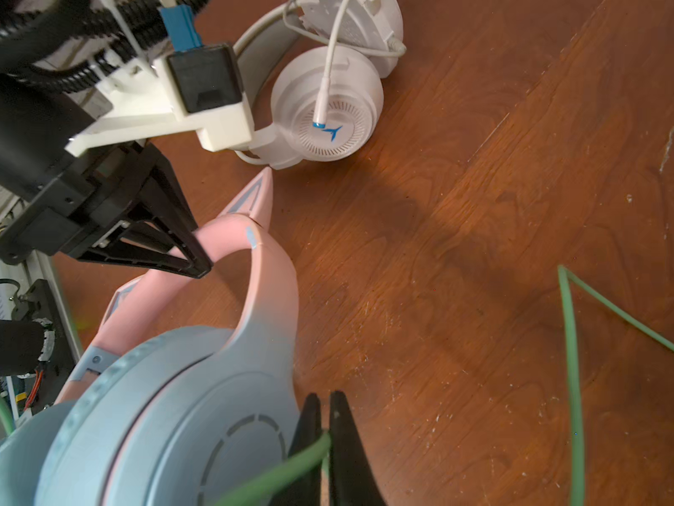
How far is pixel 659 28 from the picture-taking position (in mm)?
231

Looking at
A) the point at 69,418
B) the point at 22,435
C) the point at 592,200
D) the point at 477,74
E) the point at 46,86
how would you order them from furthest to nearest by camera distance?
the point at 477,74
the point at 592,200
the point at 46,86
the point at 22,435
the point at 69,418

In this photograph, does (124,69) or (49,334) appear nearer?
(124,69)

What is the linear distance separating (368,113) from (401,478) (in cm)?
26.3

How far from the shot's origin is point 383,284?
0.250 metres

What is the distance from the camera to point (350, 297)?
25.7cm

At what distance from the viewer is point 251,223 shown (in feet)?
0.519

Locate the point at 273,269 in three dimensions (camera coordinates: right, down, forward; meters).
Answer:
(-0.030, 0.007, 0.133)

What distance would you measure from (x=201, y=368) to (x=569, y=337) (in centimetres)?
23.0

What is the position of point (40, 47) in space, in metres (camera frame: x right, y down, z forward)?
(-0.126, -0.082, 0.113)

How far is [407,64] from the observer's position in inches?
11.74

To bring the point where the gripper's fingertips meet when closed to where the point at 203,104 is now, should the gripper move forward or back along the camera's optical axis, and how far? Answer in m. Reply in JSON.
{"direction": "forward", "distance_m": 0.044}

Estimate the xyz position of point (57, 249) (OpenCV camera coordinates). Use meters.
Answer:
(-0.147, -0.002, 0.143)

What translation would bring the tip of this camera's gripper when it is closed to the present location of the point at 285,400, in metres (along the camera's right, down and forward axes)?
(-0.015, 0.006, 0.017)

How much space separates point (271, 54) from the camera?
1.135 ft

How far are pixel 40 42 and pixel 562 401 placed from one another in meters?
0.333

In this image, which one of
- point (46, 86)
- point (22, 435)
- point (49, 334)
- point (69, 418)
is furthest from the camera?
point (49, 334)

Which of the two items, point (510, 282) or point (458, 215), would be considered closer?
point (510, 282)

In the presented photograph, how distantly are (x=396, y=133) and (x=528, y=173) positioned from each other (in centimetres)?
11.8

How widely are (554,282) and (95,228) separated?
295 millimetres

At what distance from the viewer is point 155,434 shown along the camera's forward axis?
0.246 ft

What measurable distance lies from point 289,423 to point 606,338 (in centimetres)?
21.2

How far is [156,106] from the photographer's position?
14.2 cm

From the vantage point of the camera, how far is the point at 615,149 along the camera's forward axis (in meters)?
0.220

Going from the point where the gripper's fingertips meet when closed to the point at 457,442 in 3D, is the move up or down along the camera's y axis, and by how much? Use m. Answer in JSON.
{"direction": "down", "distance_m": 0.076}

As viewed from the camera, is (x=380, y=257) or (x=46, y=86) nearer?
(x=46, y=86)

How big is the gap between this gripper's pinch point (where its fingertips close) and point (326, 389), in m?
0.160
